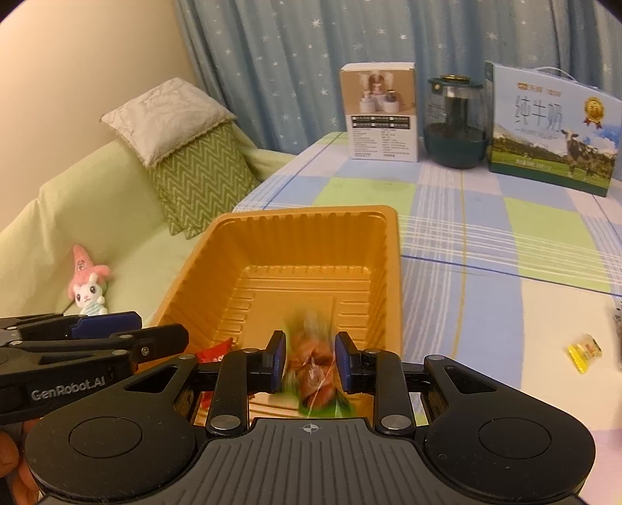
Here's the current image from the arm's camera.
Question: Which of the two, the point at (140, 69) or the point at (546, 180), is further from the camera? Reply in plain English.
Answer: The point at (140, 69) is more distant.

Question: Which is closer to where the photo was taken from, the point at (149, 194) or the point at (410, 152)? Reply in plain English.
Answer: It's the point at (410, 152).

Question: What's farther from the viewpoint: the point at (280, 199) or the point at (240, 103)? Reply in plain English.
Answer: Probably the point at (240, 103).

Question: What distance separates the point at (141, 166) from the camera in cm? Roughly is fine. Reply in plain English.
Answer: Maybe 99 centimeters.

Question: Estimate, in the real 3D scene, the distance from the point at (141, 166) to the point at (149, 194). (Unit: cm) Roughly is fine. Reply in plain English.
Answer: 13 centimeters or so.

